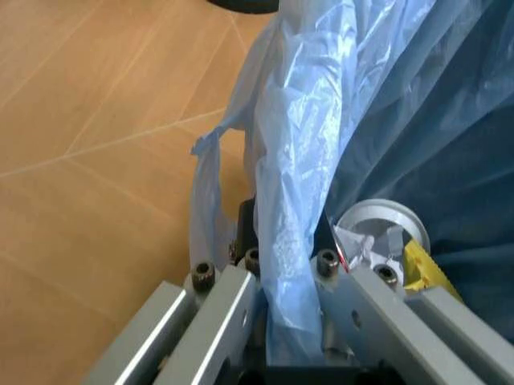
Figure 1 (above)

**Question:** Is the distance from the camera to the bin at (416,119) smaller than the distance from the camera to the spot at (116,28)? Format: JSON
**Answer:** {"value": true}

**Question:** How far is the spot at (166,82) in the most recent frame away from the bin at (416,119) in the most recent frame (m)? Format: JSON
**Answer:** {"value_m": 0.498}

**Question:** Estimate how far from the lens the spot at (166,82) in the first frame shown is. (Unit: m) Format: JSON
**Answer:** {"value_m": 0.560}

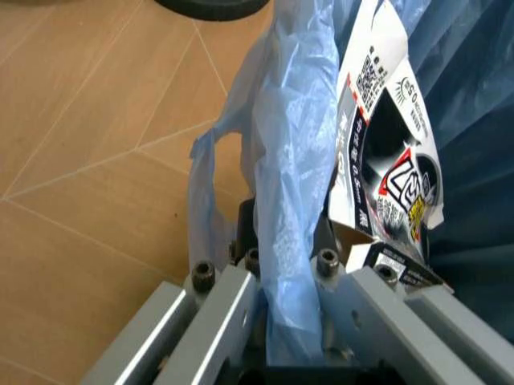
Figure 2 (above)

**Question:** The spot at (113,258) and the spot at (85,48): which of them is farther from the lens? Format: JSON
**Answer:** {"value": "spot at (85,48)"}

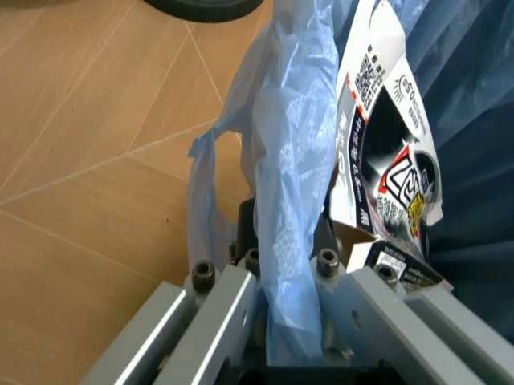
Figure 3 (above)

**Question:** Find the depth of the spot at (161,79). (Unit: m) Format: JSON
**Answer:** {"value_m": 0.550}

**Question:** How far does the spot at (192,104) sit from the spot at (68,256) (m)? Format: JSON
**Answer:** {"value_m": 0.302}

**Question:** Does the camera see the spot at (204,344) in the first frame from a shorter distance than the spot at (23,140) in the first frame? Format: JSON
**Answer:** {"value": true}

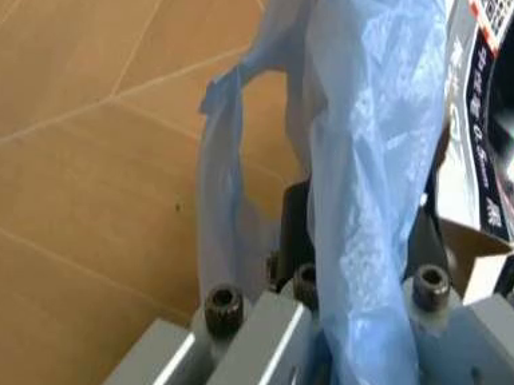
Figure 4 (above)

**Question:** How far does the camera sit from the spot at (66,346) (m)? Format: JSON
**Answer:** {"value_m": 0.414}

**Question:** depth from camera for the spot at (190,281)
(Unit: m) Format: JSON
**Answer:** {"value_m": 0.441}

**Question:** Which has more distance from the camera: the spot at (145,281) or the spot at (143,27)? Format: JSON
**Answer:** {"value": "spot at (143,27)"}

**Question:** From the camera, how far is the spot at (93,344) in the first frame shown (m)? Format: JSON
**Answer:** {"value_m": 0.371}

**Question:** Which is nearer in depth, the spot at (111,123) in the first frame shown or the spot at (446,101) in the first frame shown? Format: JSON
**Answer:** {"value": "spot at (446,101) in the first frame shown"}

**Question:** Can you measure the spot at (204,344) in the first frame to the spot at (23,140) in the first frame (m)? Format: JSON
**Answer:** {"value_m": 0.567}

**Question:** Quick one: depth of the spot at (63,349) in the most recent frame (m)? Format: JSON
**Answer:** {"value_m": 0.413}

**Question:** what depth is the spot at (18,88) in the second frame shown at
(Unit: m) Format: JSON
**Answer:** {"value_m": 0.477}

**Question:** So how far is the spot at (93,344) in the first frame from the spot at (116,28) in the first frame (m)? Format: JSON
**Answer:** {"value_m": 0.504}

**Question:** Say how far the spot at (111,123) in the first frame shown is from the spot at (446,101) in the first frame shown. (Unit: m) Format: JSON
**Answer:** {"value_m": 0.522}

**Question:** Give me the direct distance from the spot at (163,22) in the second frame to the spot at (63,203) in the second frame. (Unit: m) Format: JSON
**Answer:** {"value_m": 0.380}

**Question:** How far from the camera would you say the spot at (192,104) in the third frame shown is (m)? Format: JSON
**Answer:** {"value_m": 0.543}

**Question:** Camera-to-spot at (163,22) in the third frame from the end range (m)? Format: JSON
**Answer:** {"value_m": 0.611}

